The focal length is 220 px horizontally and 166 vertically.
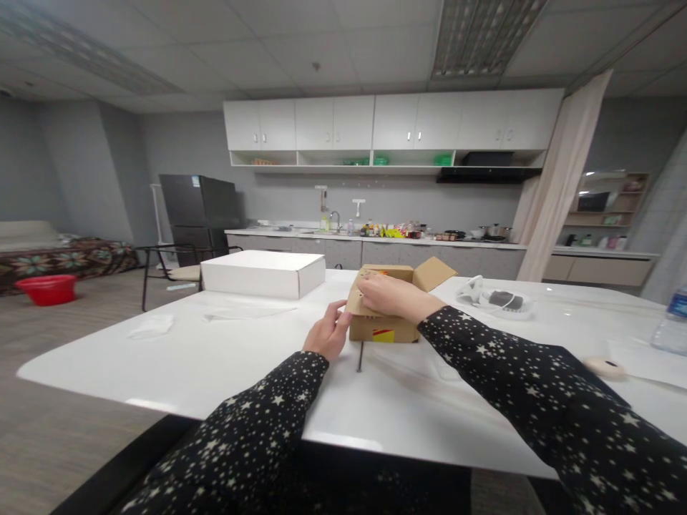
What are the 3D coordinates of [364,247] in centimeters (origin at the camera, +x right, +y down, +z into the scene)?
(24.0, -13.7, 239.2)

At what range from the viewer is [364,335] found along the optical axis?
0.479m

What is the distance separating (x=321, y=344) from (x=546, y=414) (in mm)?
286

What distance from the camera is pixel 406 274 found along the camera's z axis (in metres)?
0.622

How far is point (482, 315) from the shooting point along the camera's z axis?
60.9 cm

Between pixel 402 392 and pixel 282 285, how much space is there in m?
0.518

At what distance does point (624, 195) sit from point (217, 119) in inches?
180.24

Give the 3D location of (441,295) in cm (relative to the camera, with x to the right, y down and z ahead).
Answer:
(33.8, 17.3, 73.3)

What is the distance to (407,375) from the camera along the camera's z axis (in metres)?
0.370

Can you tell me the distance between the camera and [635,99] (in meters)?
1.624

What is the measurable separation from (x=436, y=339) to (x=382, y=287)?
0.376ft

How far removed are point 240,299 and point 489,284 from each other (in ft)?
4.054

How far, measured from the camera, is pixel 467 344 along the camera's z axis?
0.228 meters

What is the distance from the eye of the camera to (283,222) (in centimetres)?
314.4

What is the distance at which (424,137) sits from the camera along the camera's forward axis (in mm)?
2089

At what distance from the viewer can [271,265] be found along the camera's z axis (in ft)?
2.494

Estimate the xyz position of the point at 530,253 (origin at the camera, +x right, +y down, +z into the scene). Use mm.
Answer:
(1811, -51, 1959)
